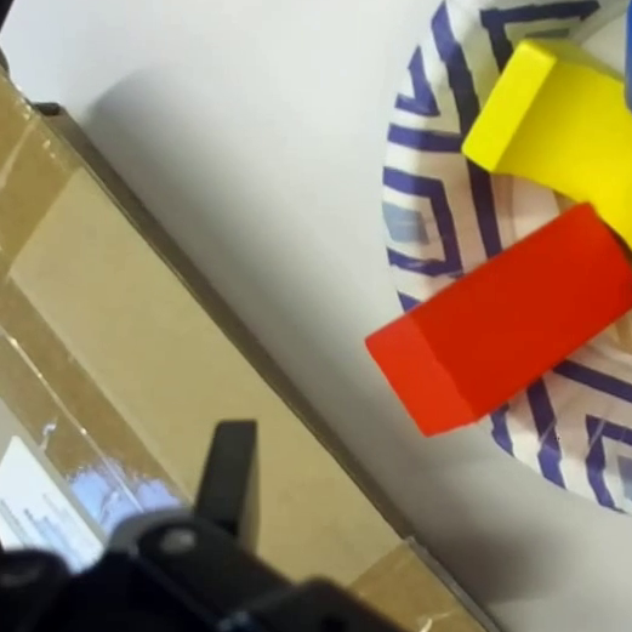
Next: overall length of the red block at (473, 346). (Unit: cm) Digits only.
6.3

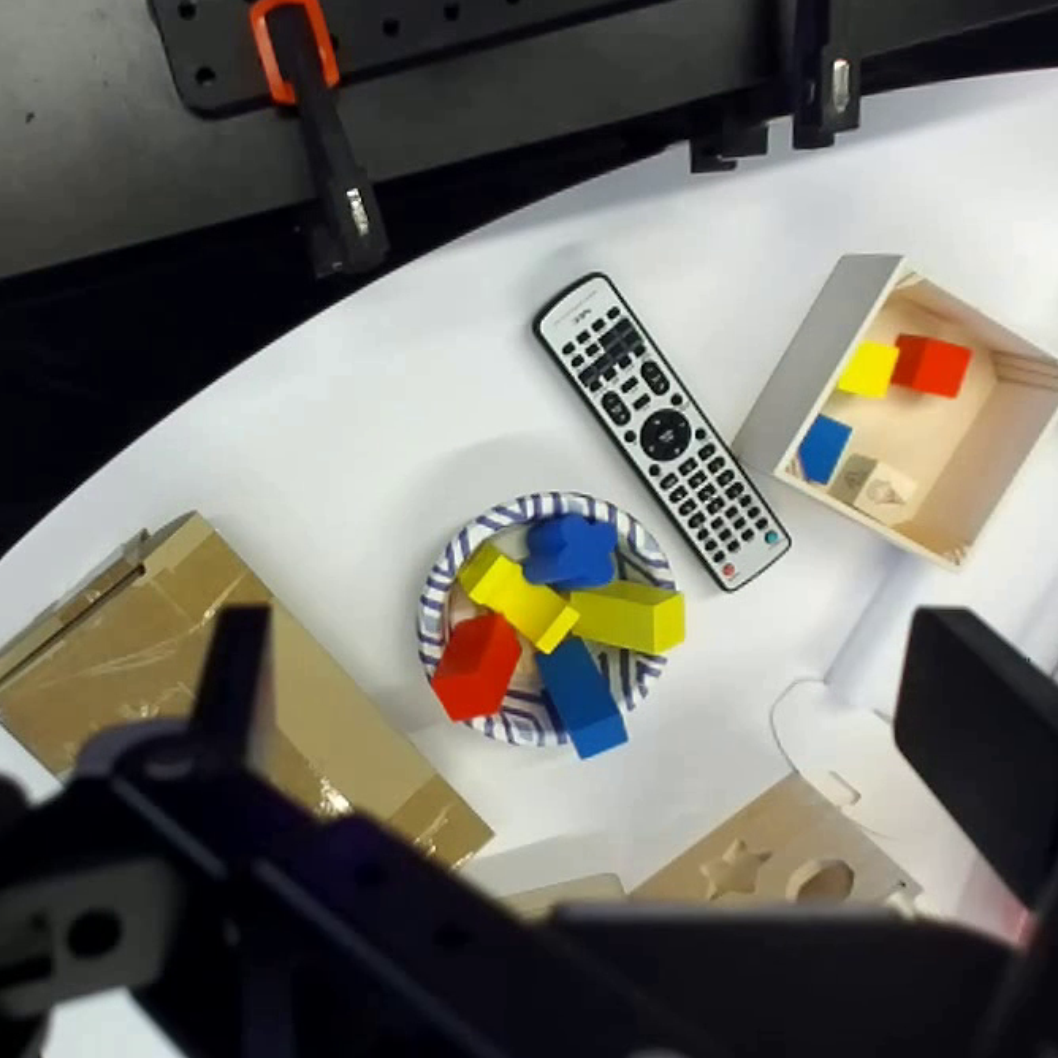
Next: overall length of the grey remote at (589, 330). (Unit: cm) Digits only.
20.4

